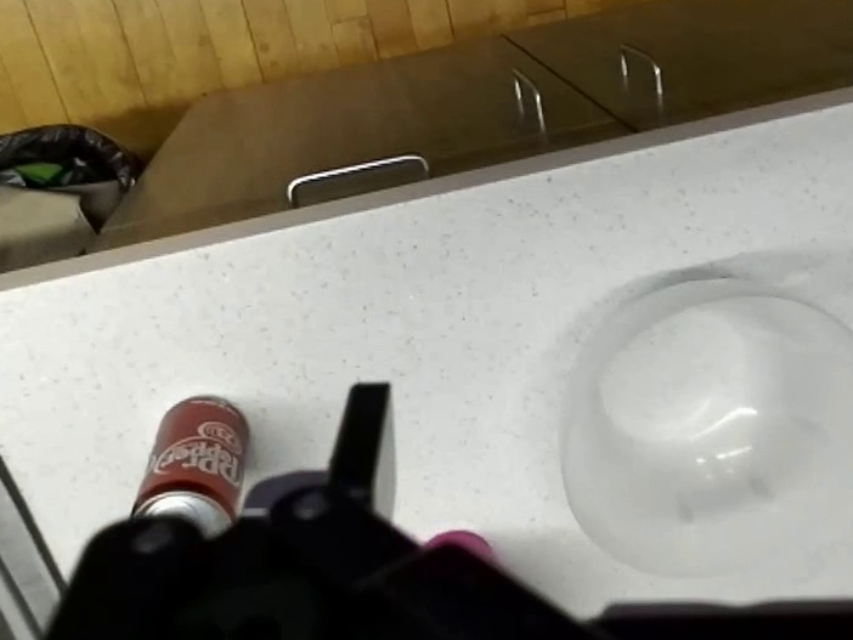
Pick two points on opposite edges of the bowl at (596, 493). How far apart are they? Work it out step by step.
Physical size ≈ 20.9 cm
Edge pixels: (682, 577), (740, 281)
Size in the image = sqrt((740 - 682)^2 + (577 - 281)^2) = 302 px
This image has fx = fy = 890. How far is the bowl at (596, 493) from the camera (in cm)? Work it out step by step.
Distance from the camera = focal length * physical size / size in the image = 890 * 20.9 / 302 = 61.6 cm
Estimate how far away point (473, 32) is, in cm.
128.4
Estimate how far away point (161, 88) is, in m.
1.27
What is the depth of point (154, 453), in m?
0.53
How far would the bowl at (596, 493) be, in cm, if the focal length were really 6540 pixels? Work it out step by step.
Distance from the camera = focal length * physical size / size in the image = 6540 * 20.9 / 302 = 452.6 cm
